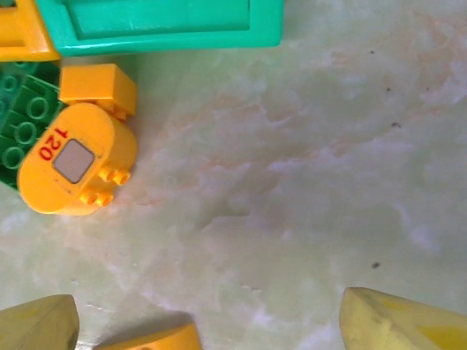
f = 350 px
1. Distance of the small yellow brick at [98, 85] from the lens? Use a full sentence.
Relative to the camera, the small yellow brick at [98, 85] sits at a depth of 18 cm.
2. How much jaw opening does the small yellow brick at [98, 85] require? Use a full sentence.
Width-wise, the small yellow brick at [98, 85] comes in at 2 cm.
